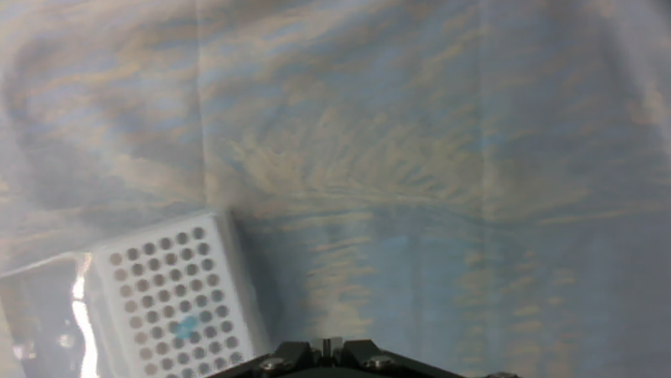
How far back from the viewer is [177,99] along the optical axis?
40.4 centimetres

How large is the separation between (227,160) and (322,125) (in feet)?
0.24

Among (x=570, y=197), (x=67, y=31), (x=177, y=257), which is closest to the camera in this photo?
(x=177, y=257)

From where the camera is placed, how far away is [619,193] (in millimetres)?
426

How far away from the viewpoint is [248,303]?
366mm

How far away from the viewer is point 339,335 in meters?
0.42

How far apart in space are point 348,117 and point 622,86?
208mm

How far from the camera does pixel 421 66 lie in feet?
1.36

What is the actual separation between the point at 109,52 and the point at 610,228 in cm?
39.2

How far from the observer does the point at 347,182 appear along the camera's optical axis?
41.4cm

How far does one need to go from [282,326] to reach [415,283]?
0.341 ft

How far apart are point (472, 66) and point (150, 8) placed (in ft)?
0.78

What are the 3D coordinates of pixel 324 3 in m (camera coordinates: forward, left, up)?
(0.408, 0.008, 0.135)

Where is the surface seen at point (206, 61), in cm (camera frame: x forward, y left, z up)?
(40.4, 9.3, 9.2)

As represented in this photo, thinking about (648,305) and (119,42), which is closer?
(119,42)

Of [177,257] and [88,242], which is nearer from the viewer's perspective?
[177,257]

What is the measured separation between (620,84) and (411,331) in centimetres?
24.3

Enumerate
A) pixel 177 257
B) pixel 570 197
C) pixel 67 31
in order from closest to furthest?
1. pixel 177 257
2. pixel 67 31
3. pixel 570 197

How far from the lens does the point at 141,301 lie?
352 millimetres

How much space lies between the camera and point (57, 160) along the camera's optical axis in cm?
40.0

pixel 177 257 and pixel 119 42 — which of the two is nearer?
pixel 177 257

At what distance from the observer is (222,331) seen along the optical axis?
355mm

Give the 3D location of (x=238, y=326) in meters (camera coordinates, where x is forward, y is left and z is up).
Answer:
(0.355, 0.062, -0.087)
